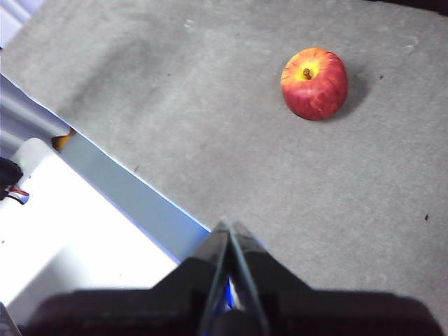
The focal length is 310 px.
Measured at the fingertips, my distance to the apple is 24 cm.
